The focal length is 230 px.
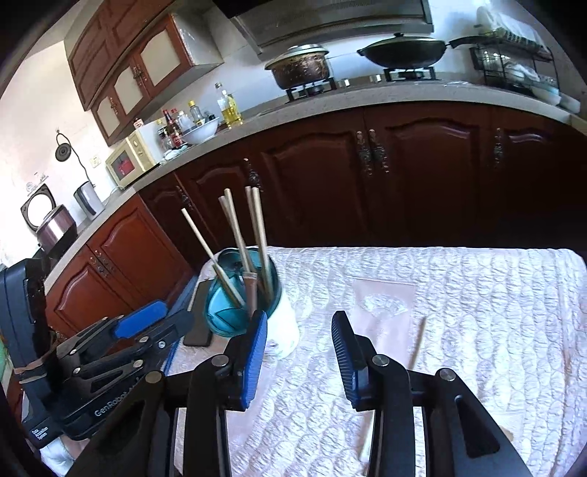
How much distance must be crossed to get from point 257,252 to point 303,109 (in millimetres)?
485

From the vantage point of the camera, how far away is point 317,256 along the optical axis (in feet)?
1.311

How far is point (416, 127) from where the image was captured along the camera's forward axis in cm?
49.1

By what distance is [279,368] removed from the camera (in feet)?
1.056

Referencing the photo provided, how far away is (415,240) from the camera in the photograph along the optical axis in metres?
0.767

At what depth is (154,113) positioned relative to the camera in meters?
1.169

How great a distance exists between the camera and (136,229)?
1019 millimetres

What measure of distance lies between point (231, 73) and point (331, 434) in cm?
152.1

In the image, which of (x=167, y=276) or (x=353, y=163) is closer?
(x=353, y=163)

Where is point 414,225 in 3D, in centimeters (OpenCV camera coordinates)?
(42.3, -12.5, 72.6)

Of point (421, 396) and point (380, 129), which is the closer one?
point (421, 396)

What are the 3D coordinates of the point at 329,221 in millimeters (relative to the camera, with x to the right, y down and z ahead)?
(126, -148, 837)

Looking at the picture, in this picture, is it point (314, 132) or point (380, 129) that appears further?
point (314, 132)

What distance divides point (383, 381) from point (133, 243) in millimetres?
1326

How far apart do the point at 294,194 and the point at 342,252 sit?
478mm

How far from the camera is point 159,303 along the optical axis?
0.187 meters

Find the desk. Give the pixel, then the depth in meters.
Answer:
[477,312], 0.252 meters

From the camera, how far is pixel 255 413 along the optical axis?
0.273 m
